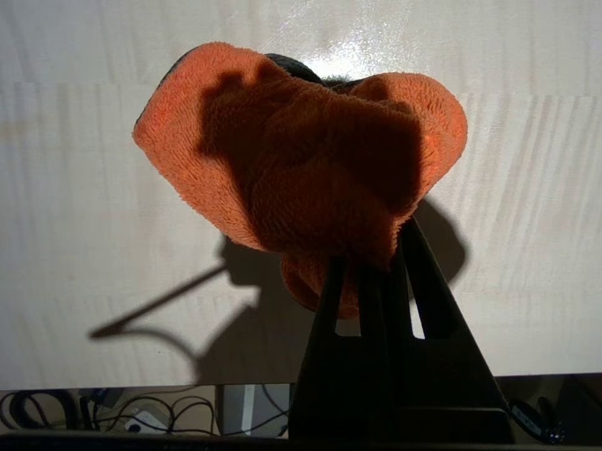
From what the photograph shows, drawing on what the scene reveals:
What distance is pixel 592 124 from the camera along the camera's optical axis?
0.813 ft

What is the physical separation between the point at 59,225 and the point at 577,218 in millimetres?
336

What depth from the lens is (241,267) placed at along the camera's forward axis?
0.881 feet

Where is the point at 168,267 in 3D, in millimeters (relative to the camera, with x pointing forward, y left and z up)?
(269, 84, -27)

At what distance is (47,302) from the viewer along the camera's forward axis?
0.910 feet

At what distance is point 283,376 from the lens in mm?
292

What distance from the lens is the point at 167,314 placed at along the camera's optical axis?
0.28 m

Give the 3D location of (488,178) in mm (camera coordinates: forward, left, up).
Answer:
(256, -122, 31)

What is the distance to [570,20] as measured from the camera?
0.23 m

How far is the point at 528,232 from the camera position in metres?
0.27

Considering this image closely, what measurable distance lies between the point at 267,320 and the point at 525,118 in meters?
0.21

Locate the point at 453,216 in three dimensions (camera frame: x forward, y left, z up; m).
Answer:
(0.263, -0.101, 0.006)

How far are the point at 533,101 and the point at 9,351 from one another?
0.38m

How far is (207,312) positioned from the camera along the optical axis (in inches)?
10.96

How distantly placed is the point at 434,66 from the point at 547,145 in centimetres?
9.2

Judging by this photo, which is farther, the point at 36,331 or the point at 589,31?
the point at 36,331

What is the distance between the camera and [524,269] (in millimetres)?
274

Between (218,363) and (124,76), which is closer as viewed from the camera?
(124,76)

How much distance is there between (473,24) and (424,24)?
3.0 cm

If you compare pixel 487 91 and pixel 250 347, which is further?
pixel 250 347

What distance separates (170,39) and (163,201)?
0.301 feet
